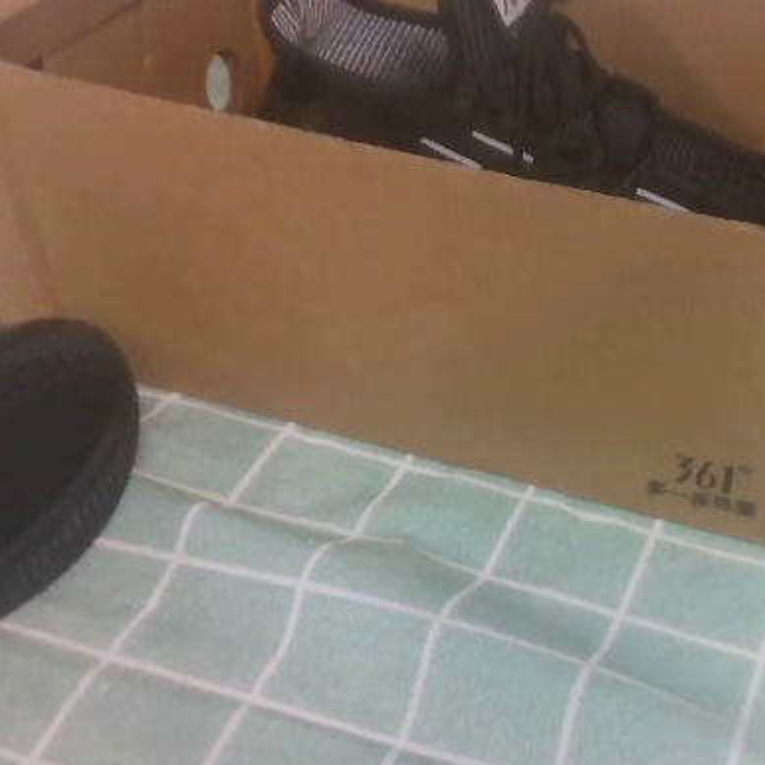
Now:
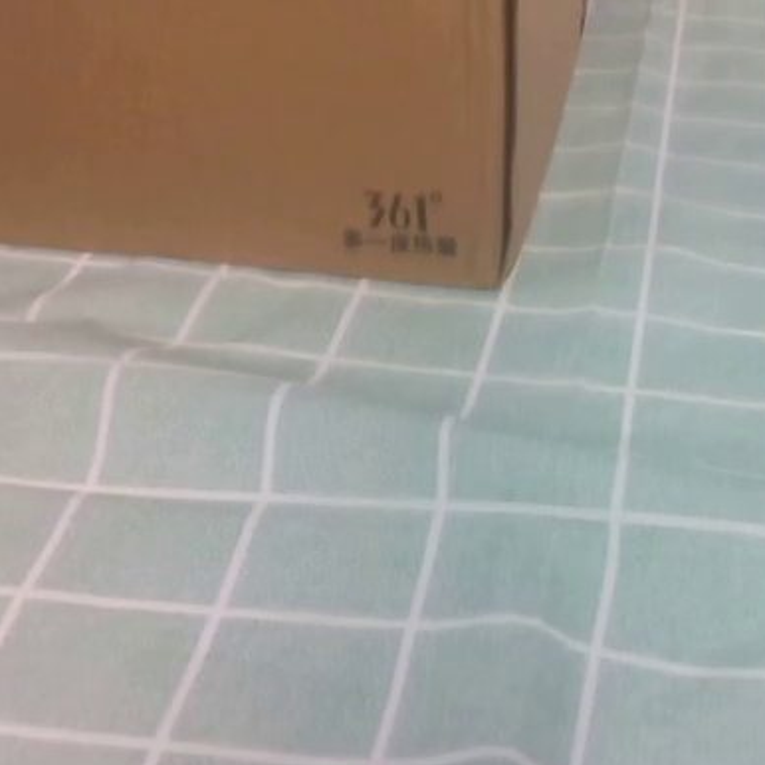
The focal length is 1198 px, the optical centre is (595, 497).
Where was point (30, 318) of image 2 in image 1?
[358, 531]
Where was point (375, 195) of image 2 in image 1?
[686, 459]
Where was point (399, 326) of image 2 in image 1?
[689, 583]
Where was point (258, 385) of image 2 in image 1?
[558, 656]
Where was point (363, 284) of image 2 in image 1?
[657, 525]
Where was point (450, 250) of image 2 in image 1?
[749, 512]
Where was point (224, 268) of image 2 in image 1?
[531, 491]
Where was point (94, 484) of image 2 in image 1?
[404, 743]
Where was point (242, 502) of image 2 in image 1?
out of view
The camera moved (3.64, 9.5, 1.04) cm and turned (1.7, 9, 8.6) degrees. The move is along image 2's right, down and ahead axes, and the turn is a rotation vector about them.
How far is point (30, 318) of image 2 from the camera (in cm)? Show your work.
In image 1: (358, 531)
Lens distortion: small
Corrected for the turn = (358, 531) rotated by (-1.7, -9, -8.6) degrees = (166, 620)
Shift in y = 620 - 318 = 302 px
Pixels from centre = 620 - 497 = 123 px
Depth = (focal length · move down - pixels from centre · move ahead) / shift = (1198 · 9.5 - 123 · 1.04) / 302 = (11381 - 127.92) / 302 = 11253.08 / 302 = 37.3 cm
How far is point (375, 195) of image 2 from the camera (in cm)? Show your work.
In image 1: (686, 459)
Lens distortion: small
Corrected for the turn = (686, 459) rotated by (-1.7, -9, -8.6) degrees = (494, 495)
Shift in y = 495 - 195 = 300 px
Pixels from centre = 495 - 497 = -2 px
Depth = (focal length · move down - pixels from centre · move ahead) / shift = (1198 · 9.5 - (-2) · 1.04) / 300 = (11381 - (-2.08)) / 300 = 11383.08 / 300 = 37.9 cm
